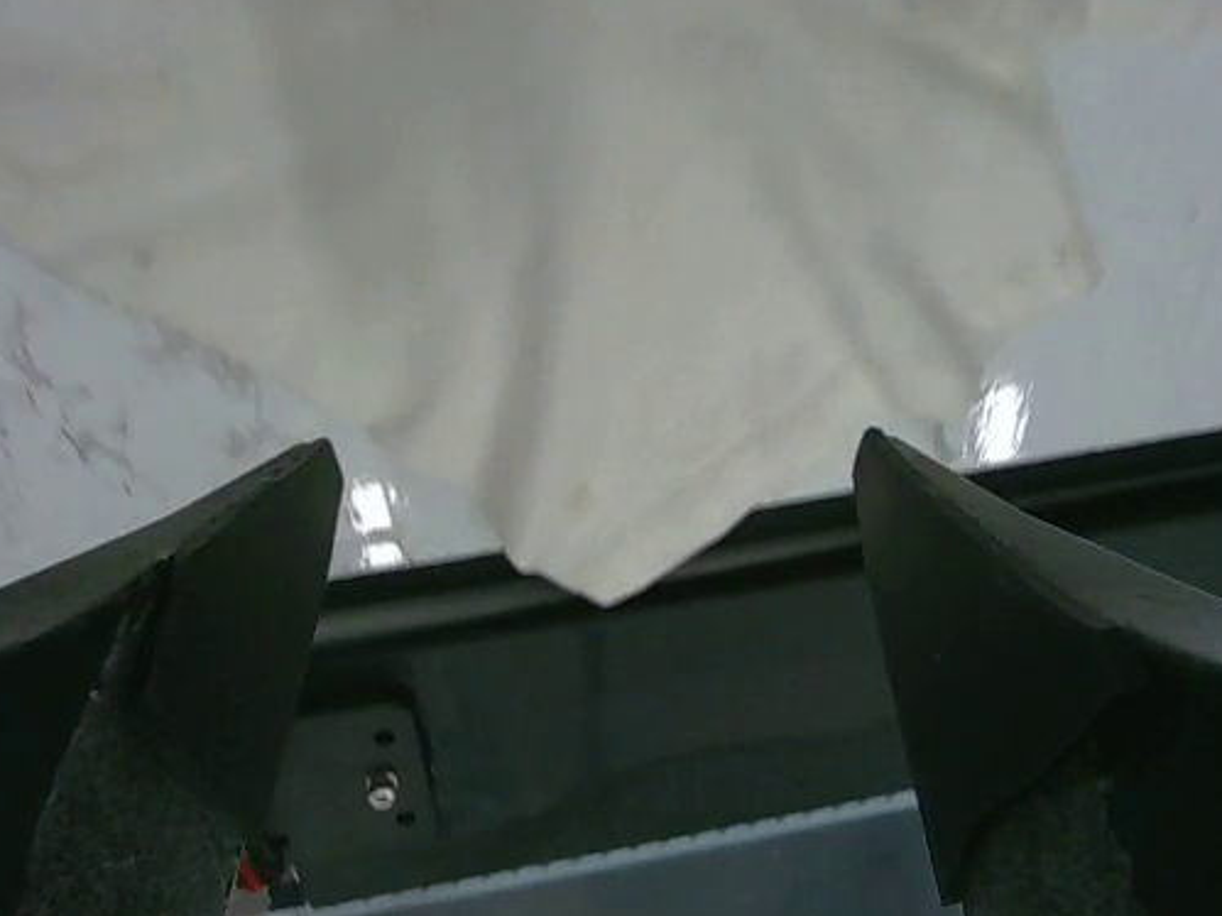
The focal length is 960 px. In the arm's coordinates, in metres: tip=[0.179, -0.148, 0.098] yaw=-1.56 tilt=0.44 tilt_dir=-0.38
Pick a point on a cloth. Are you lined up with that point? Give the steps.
Cloth: pixel (574, 108)
Spot straight below the gripper: (526, 253)
Gap right in the image ≈ 0.012 m
Gap up in the image ≈ 0.035 m
Image right, in the arm's axes = (cos(yaw), sin(yaw)) = (cos(-1.56), sin(-1.56)) = (0.011, -1.000)
Image up, in the arm's axes = (-sin(yaw), cos(yaw)) = (1.000, 0.011)
Move = gap right · image right + gap up · image up = 0.012 · (0.011, -1.000) + 0.035 · (1.000, 0.011) = (0.035, -0.012) m
New position = tip + move = (0.179, -0.148) + (0.035, -0.012) = (0.214, -0.160) m
Length of the move = √(0.035² + (-0.012)²) = 0.037 m
Lined up (within 0.02 m)? 0.037 ≥ 0.02, so no
